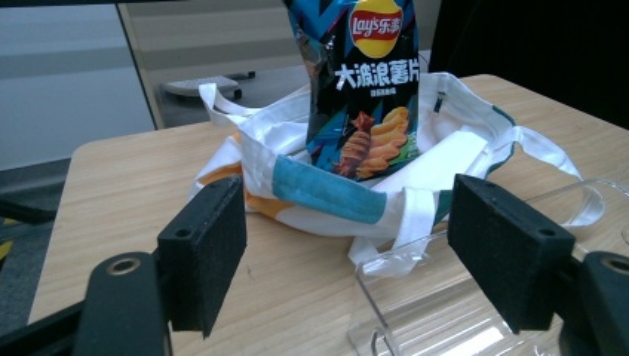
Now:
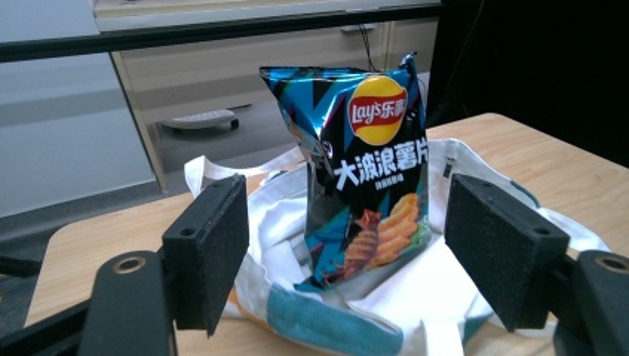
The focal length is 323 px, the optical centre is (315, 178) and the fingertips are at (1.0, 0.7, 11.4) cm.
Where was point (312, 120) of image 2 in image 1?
[317, 26]
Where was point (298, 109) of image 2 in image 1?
[306, 15]
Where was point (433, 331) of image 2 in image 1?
[412, 193]
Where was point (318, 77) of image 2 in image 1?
out of view
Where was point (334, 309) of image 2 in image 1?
[330, 175]
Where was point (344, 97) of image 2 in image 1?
[347, 8]
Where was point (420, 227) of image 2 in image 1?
[409, 140]
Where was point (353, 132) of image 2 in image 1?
[353, 42]
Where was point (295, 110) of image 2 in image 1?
[304, 17]
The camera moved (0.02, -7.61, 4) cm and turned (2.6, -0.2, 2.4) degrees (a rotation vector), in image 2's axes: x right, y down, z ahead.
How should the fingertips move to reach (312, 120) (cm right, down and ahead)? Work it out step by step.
In image 1: (317, 26)
Lens distortion: small
With the camera's turn undone = (317, 26) rotated by (-2.6, 0.2, -2.4) degrees = (312, 44)
Disparity in y = 44 - 120 = -76 px
Pixels from centre = 44 - 178 = -134 px
Depth = (focal length * move down - pixels from centre * move ahead) / disparity = (323 * (-7.61) - (-134) * 4) / (-76) = (-2458.03 - (-536)) / (-76) = -1922.03 / (-76) = 25.3 cm
Right of the camera = (x - centre x) * depth / focal length = (312 - 315) * 25.3 / 323 = -0.2 cm
Down from the camera = (y - centre y) * depth / focal length = (120 - 178) * 25.3 / 323 = -4.5 cm
Offset = (right, down, depth) - fingertips = (-0.2, -4.5, 25.3) - (1.0, 0.7, 11.4) = (-1.2, -5.2, 13.9) cm
Is that point where the fingertips would close? no
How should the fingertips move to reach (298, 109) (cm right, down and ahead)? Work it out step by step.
In image 1: (306, 15)
Lens distortion: small
With the camera's turn undone = (306, 15) rotated by (-2.6, 0.2, -2.4) degrees = (301, 33)
Disparity in y = 33 - 109 = -76 px
Pixels from centre = 33 - 178 = -145 px
Depth = (focal length * move down - pixels from centre * move ahead) / disparity = (323 * (-7.61) - (-145) * 4) / (-76) = (-2458.03 - (-580)) / (-76) = -1878.03 / (-76) = 24.7 cm
Right of the camera = (x - centre x) * depth / focal length = (298 - 315) * 24.7 / 323 = -1.3 cm
Down from the camera = (y - centre y) * depth / focal length = (109 - 178) * 24.7 / 323 = -5.3 cm
Offset = (right, down, depth) - fingertips = (-1.3, -5.3, 24.7) - (1.0, 0.7, 11.4) = (-2.3, -6.0, 13.3) cm
Is that point where the fingertips would close? no
